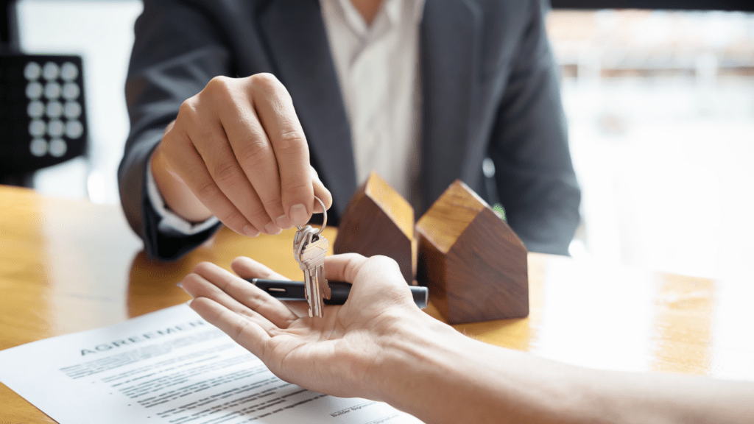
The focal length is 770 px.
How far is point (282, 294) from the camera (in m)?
0.552
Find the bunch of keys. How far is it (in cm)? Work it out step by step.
Position in the image: (313, 264)
Edge pixels: (314, 196), (316, 315)
Size in the image = √((316 − 314)² + (315 − 196)²) = 119 px
Real size ≈ 8.1 cm
Distance from the camera = focal length × real size / size in the image = 770 × 8.1 / 119 = 52.4 cm
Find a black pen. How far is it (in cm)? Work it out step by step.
Position in the image: (336, 291)
Edge pixels: (247, 280), (428, 297)
Size in the image = √((428 − 247)² + (297 − 280)²) = 182 px
Real size ≈ 13.0 cm
Distance from the camera = focal length × real size / size in the image = 770 × 13.0 / 182 = 55.0 cm
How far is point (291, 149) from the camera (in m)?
0.527
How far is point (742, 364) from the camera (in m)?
0.509
